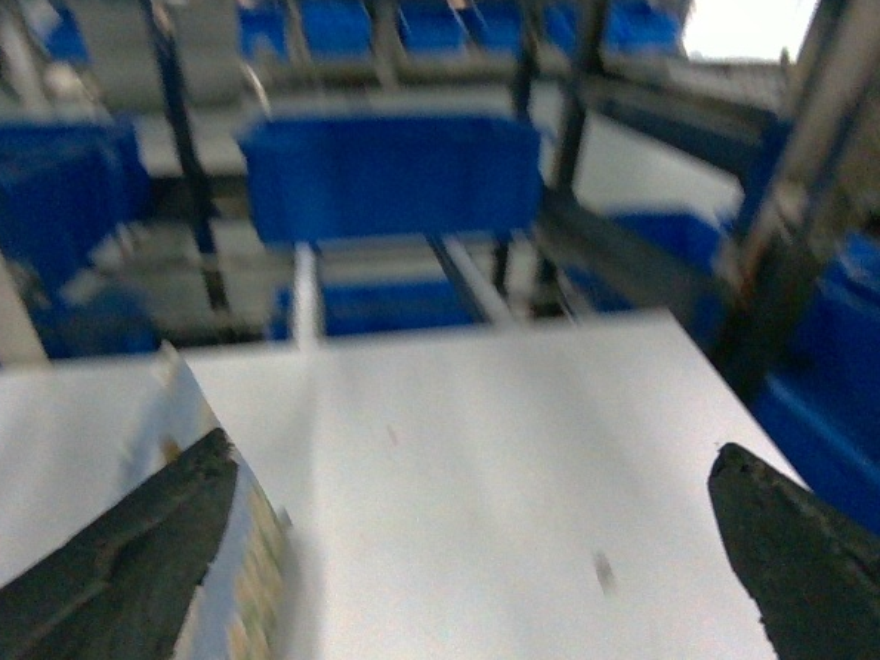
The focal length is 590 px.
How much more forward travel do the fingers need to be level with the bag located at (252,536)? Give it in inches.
5.0 inches

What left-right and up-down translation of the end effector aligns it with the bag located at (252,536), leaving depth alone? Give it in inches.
3.8 inches left and 7.0 inches down

